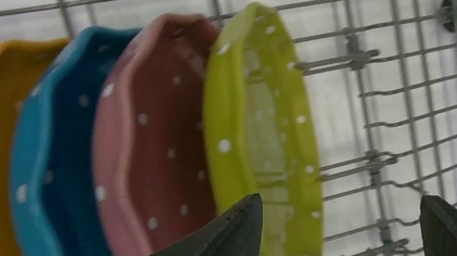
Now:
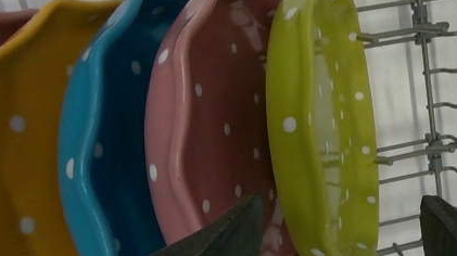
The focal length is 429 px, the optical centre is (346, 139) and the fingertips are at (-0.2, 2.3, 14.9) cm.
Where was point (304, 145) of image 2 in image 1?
[235, 164]
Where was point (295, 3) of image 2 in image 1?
[228, 41]
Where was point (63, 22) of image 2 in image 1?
[12, 61]
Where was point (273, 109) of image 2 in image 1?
[210, 133]
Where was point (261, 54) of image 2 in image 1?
[202, 85]
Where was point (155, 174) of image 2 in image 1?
[103, 195]
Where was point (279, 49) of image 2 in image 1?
[214, 81]
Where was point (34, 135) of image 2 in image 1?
out of view
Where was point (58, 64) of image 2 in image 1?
[7, 100]
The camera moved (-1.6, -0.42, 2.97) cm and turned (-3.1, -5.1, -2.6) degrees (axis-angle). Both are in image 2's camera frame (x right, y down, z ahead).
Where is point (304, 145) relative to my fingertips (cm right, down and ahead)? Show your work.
Same point in image 1: (235, 164)
Lens distortion: small
With the camera's turn undone = (235, 164) rotated by (3.1, 5.1, 2.6) degrees = (275, 136)
Shift in x = 275 − 304 = -29 px
Pixels from centre = 275 − 346 = -71 px
Depth = (focal length × move right − pixels from centre × move ahead) ÷ shift = (429 × (-1.6) − (-71) × 2.97) ÷ (-29) = (-686.4 − (-210.87)) ÷ (-29) = -475.53 ÷ (-29) = 16.4 cm
Right of the camera = (x − centre x) × depth ÷ focal length = (304 − 346) × 16.4 ÷ 429 = -1.6 cm
Down from the camera = (y − centre y) × depth ÷ focal length = (145 − 139) × 16.4 ÷ 429 = 0.2 cm
Offset = (right, down, depth) − fingertips = (-1.6, 0.2, 16.4) − (-0.2, 2.3, 14.9) = (-1.4, -2.1, 1.5) cm
If I closed now, would that point be between the fingertips? no
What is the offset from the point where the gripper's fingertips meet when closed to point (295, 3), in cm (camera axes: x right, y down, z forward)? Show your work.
Same point in image 1: (228, 41)
Lens distortion: small
With the camera's turn undone = (228, 41) rotated by (3.1, 5.1, 2.6) degrees = (272, 14)
Shift in x = 272 − 295 = -23 px
Pixels from centre = 272 − 346 = -74 px
Depth = (focal length × move right − pixels from centre × move ahead) ÷ shift = (429 × (-1.6) − (-74) × 2.97) ÷ (-23) = (-686.4 − (-219.78)) ÷ (-23) = -466.62 ÷ (-23) = 20.3 cm
Right of the camera = (x − centre x) × depth ÷ focal length = (295 − 346) × 20.3 ÷ 429 = -2.4 cm
Down from the camera = (y − centre y) × depth ÷ focal length = (3 − 139) × 20.3 ÷ 429 = -6.4 cm
Offset = (right, down, depth) − fingertips = (-2.4, -6.4, 20.3) − (-0.2, 2.3, 14.9) = (-2.2, -8.7, 5.4) cm
If I closed now, would that point be between the fingertips? no
